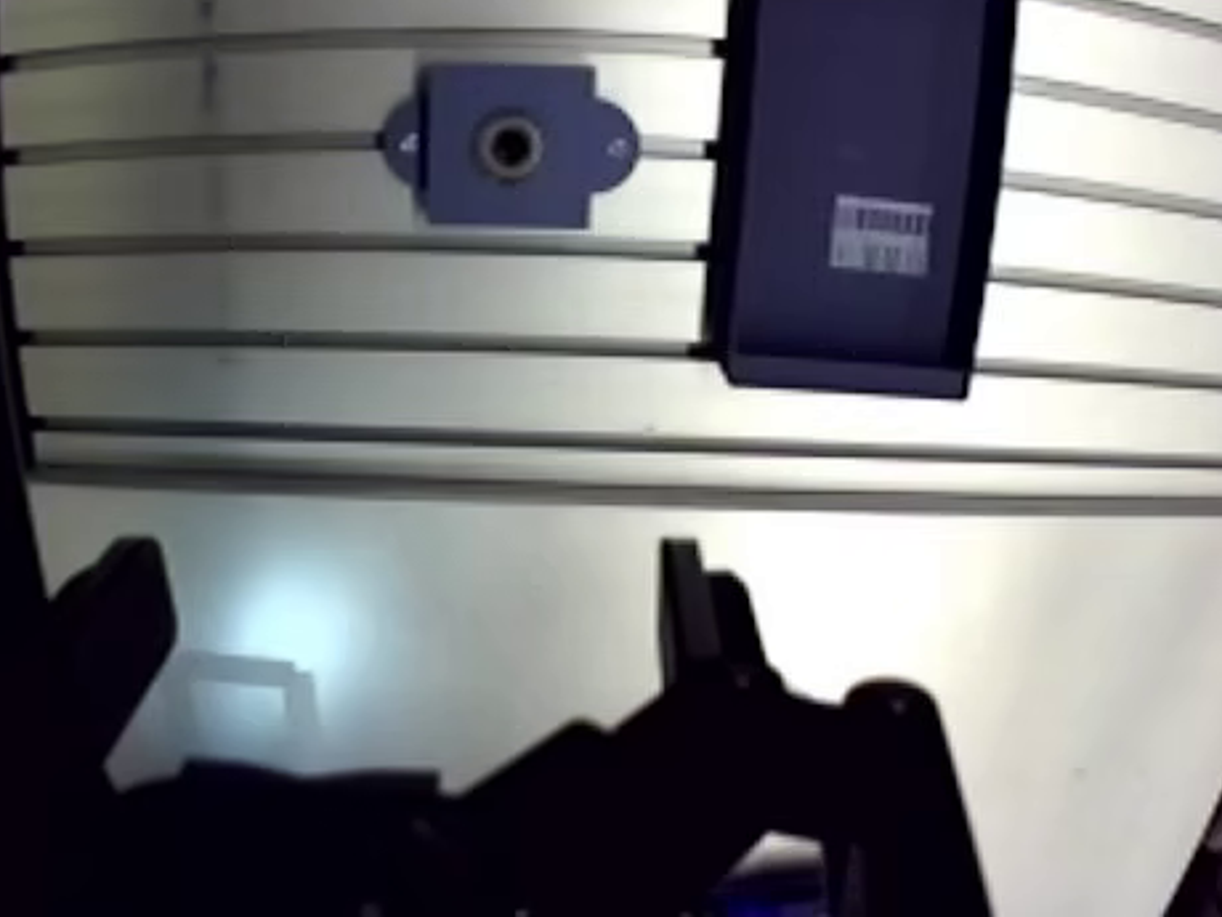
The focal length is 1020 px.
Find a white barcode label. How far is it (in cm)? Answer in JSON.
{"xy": [883, 227], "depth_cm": 47.7}
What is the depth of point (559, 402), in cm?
51.4
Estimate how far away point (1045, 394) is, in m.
0.517
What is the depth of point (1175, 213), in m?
0.480
